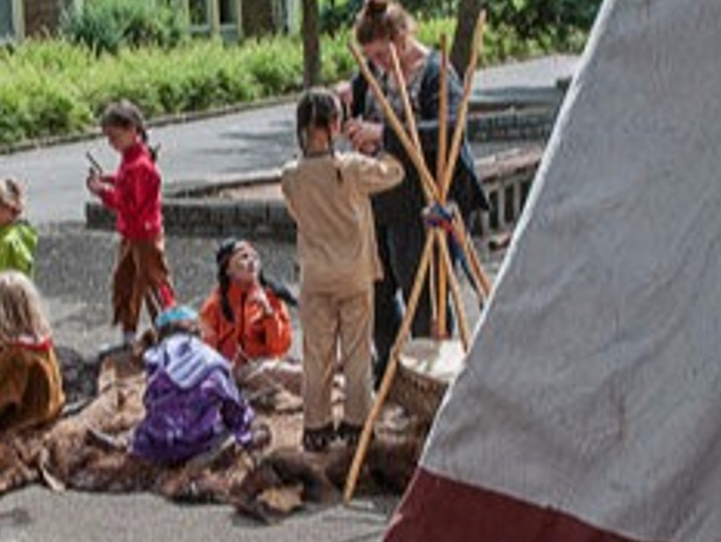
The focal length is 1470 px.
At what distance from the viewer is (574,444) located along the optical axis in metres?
3.76

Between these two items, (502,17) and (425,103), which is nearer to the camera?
(425,103)

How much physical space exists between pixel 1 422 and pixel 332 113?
6.86ft

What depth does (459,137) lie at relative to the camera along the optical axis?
19.8ft

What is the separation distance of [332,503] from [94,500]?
977mm

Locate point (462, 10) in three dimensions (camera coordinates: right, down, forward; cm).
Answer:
(137, -351, 2006)

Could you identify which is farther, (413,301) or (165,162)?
(165,162)

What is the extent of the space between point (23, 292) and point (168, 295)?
1.75m

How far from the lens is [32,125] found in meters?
19.9

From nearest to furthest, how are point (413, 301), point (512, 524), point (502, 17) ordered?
1. point (512, 524)
2. point (413, 301)
3. point (502, 17)

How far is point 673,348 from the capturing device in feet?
12.0

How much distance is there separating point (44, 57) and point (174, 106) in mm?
2317

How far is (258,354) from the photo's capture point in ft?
24.0

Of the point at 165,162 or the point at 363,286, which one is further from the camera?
the point at 165,162

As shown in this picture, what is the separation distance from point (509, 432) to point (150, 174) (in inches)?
171

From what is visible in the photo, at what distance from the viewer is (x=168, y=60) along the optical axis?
81.5ft

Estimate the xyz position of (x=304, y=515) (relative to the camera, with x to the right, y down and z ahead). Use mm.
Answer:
(-213, 915, 5579)

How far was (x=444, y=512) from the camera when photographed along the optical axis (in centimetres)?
394

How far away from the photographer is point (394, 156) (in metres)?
6.37

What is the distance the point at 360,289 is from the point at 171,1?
24703mm

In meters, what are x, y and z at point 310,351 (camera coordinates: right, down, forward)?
(-0.21, 0.33, 6.08)

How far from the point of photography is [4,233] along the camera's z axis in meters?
7.79

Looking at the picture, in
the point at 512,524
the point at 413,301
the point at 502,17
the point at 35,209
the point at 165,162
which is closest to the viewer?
the point at 512,524
